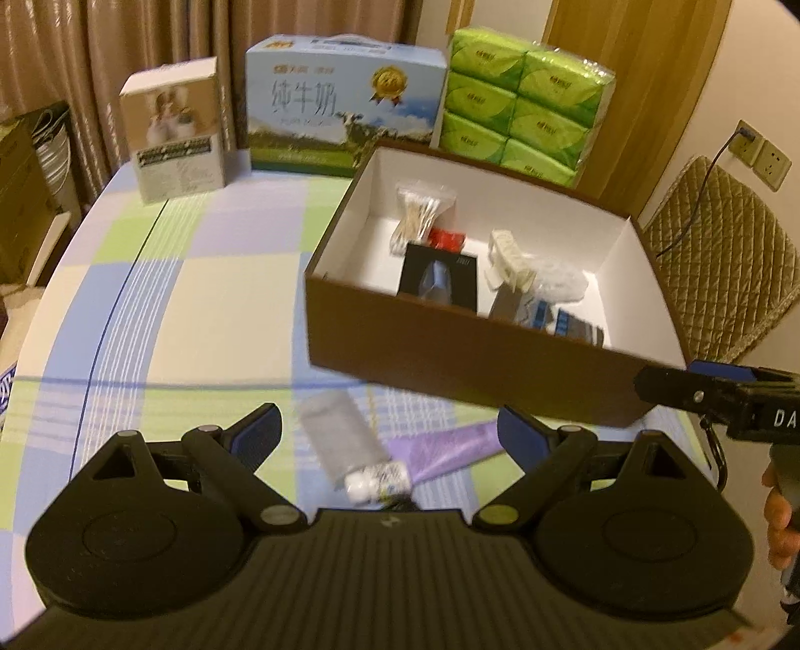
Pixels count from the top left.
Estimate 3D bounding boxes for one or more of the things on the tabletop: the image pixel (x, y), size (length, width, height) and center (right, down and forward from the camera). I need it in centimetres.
- white plastic bottle: [388, 481]; [4.7, 2.8, 3.1]; [-1.8, 12.4, 26.8] cm

